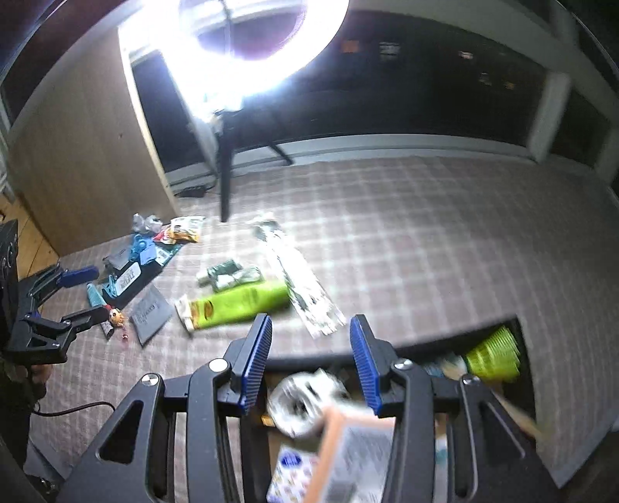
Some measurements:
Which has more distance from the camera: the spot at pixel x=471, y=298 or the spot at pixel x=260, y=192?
the spot at pixel x=260, y=192
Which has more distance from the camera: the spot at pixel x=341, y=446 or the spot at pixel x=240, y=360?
the spot at pixel x=341, y=446
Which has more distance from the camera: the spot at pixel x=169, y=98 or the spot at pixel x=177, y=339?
the spot at pixel x=169, y=98
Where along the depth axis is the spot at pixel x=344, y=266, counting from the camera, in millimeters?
319 mm
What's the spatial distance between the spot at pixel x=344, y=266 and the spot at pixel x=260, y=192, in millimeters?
219 mm
